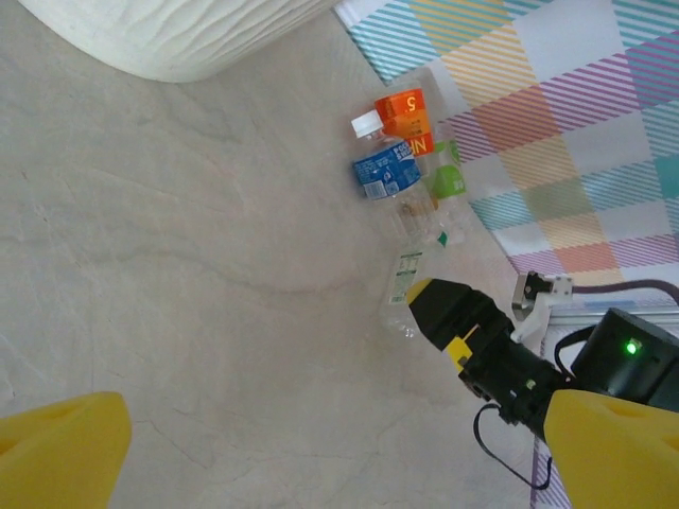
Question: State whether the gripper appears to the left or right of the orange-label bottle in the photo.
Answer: Left

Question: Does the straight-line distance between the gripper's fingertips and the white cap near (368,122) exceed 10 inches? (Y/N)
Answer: Y

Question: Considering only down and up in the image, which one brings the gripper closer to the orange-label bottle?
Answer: Up

